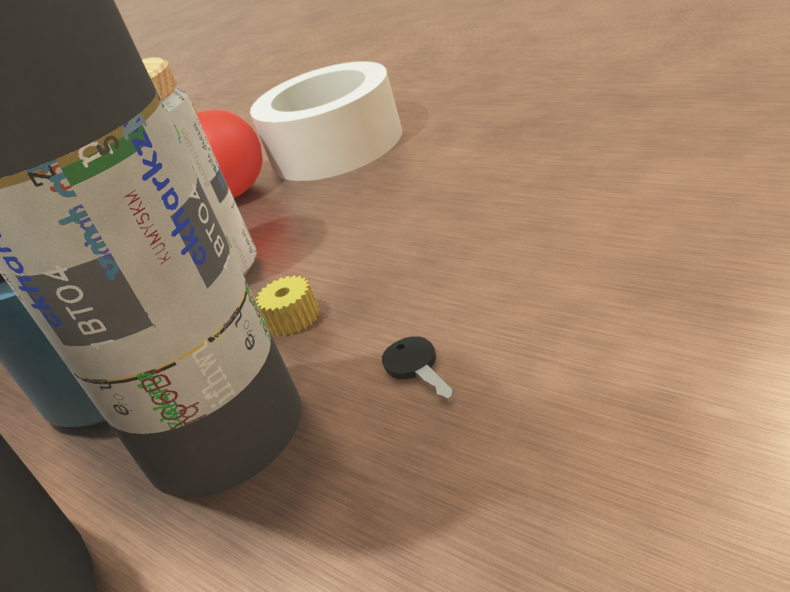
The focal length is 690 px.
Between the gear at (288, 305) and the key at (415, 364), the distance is 8.0 cm.
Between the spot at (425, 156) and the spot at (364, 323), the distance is 18.7 cm.
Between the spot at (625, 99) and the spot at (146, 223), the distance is 37.7 cm.
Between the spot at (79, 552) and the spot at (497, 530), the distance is 16.0 cm.
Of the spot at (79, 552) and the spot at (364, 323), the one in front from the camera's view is the spot at (79, 552).
